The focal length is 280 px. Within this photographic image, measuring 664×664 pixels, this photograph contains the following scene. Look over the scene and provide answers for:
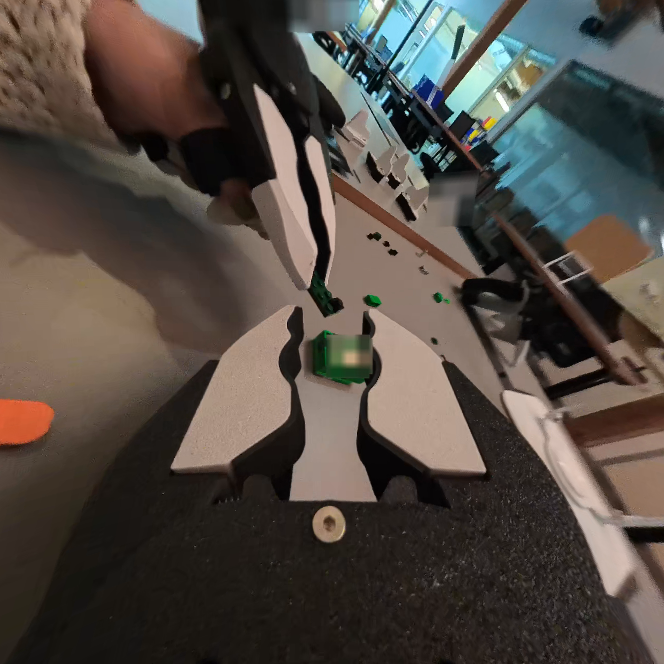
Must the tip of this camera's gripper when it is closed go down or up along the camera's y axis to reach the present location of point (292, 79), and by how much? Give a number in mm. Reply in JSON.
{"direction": "up", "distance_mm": 124}

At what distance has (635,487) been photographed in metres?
2.572

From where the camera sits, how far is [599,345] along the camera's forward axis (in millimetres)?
1322

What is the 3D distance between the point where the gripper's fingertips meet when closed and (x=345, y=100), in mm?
956

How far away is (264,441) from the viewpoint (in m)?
0.067

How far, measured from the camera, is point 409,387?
0.271ft

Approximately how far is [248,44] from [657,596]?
0.705 meters

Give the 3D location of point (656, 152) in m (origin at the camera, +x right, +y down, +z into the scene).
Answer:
(3.617, -1.999, 3.105)

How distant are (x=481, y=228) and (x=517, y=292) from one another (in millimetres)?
4902

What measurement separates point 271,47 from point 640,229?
15.187ft

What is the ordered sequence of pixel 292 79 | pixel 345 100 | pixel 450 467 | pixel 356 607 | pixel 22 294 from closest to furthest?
pixel 356 607, pixel 450 467, pixel 22 294, pixel 292 79, pixel 345 100

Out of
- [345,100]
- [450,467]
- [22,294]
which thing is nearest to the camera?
[450,467]

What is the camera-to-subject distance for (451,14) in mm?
4493

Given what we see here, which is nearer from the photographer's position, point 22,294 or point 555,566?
point 555,566

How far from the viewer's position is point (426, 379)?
8.6cm

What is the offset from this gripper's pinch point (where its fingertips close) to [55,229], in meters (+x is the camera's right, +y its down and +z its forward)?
(-0.147, -0.044, 0.004)

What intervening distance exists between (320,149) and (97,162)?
0.493 feet

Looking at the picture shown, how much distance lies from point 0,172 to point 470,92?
6.718 m

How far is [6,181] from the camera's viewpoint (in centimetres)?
14.5

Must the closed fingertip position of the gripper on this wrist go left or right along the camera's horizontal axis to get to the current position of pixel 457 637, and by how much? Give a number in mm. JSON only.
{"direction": "right", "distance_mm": 17}

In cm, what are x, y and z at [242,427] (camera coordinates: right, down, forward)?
(-2.3, 2.4, 7.1)

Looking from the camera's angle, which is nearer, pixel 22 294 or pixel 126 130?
pixel 22 294

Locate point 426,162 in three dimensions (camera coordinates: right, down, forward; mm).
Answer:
(1107, -1973, 3247)

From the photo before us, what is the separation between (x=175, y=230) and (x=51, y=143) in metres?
0.082

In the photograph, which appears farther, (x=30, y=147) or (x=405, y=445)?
(x=30, y=147)

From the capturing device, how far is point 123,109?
0.461 ft

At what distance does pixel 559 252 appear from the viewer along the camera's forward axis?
367.9 centimetres
